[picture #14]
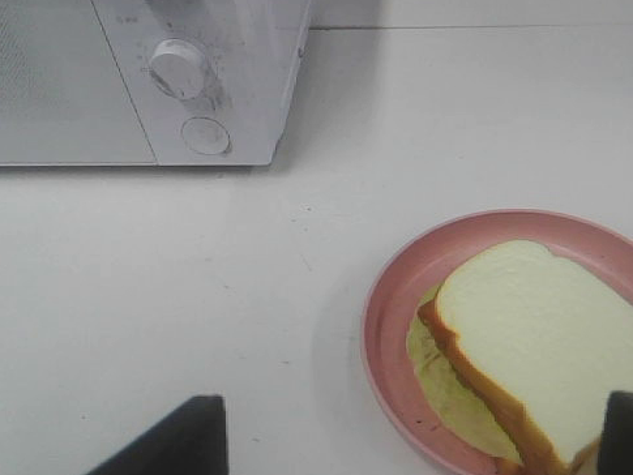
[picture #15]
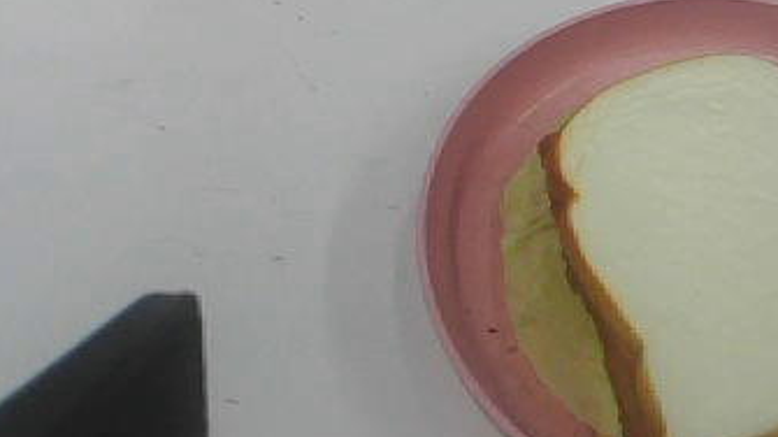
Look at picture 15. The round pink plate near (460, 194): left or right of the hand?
left

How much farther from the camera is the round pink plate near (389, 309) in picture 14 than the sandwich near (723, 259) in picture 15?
3 inches

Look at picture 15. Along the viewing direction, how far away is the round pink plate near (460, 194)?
~16 inches

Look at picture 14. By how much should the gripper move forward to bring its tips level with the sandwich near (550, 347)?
~9 inches

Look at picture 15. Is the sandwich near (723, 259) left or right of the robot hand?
right

